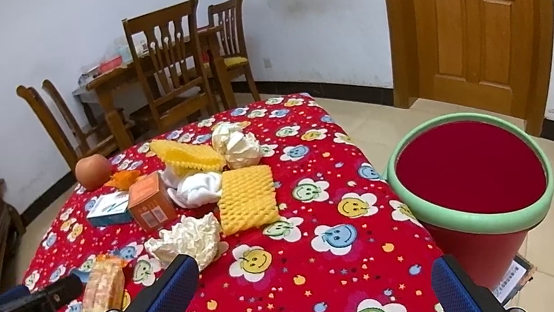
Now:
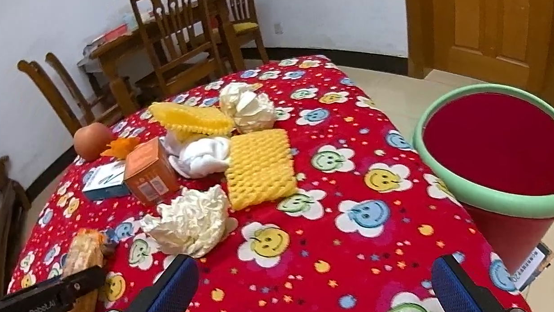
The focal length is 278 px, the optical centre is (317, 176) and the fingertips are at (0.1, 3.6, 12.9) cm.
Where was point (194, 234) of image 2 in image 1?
[192, 254]
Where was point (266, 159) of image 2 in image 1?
[253, 191]
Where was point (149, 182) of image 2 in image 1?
[151, 211]
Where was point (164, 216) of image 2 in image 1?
[166, 238]
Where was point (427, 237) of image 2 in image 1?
[389, 254]
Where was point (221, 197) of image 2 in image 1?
[214, 223]
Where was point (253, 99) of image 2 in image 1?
[241, 139]
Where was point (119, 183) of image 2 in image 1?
[122, 211]
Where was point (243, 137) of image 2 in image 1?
[233, 172]
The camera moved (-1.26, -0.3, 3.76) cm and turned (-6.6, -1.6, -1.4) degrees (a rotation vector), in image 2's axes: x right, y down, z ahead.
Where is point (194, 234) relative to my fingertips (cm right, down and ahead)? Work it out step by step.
In image 1: (192, 254)
Lens distortion: too large to triangulate
Depth ≈ 17.8 cm
Right of the camera ≈ -8.6 cm
Down from the camera ≈ 4.0 cm
From the fingertips = (right, down, depth) − fingertips = (-8.6, 4.0, 17.8) − (0.1, 3.6, 12.9) = (-8.7, 0.4, 4.9) cm
If I closed now, would that point be between the fingertips? no
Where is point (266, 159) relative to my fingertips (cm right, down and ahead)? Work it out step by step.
In image 1: (253, 191)
Lens distortion: small
Without the rotation = (253, 191) rotated by (6.6, 1.6, 1.4) degrees = (261, 157)
Disparity in x = 261 − 266 = -5 px, too small to triangulate
Depth ≈ 23.9 cm
Right of the camera = (x − centre x) × depth ÷ focal length = (266 − 317) × 23.9 ÷ 278 = -4.4 cm
Down from the camera = (y − centre y) × depth ÷ focal length = (159 − 176) × 23.9 ÷ 278 = -1.5 cm
From the fingertips = (right, down, depth) − fingertips = (-4.4, -1.5, 23.9) − (0.1, 3.6, 12.9) = (-4.5, -5.1, 11.0) cm
If I closed now, would that point be between the fingertips? no
